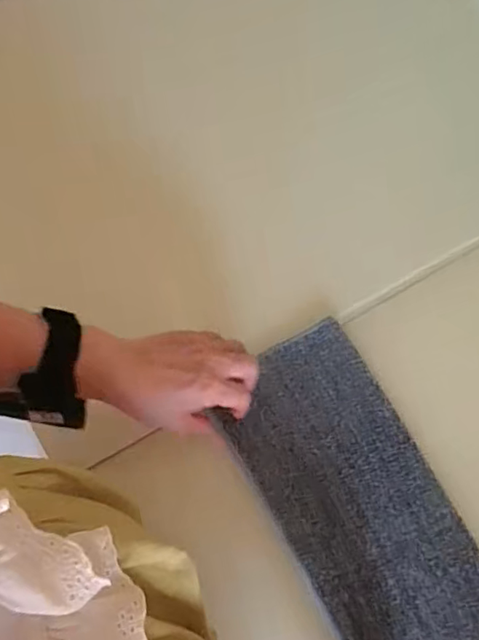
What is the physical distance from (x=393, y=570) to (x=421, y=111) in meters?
0.64

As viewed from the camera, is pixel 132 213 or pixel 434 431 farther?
pixel 132 213

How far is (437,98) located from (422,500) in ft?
1.93

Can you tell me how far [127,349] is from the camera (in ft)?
1.37

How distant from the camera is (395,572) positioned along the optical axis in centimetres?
43.2

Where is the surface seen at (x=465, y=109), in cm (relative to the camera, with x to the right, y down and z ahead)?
(30.5, -26.6, 83.3)

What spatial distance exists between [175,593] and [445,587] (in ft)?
0.86

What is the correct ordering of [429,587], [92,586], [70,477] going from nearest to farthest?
1. [92,586]
2. [70,477]
3. [429,587]

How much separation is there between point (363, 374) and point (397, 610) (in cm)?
20.4

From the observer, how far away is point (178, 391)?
423 mm

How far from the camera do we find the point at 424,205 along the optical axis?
0.85m

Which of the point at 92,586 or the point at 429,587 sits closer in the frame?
the point at 92,586

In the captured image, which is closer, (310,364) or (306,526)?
(306,526)

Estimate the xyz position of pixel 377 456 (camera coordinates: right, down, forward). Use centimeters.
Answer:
(11.9, 11.9, 47.1)

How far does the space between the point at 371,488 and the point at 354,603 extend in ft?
0.32

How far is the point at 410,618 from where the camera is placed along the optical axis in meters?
0.42

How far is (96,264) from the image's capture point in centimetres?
78.3

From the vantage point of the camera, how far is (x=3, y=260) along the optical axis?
75.1cm

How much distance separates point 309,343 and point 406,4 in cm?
50.9

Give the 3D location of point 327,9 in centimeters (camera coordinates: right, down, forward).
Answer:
(11.5, -36.9, 81.8)

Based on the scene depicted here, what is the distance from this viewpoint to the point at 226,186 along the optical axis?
2.531 feet

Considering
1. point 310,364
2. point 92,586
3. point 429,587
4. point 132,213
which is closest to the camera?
point 92,586

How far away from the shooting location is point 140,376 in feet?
1.35
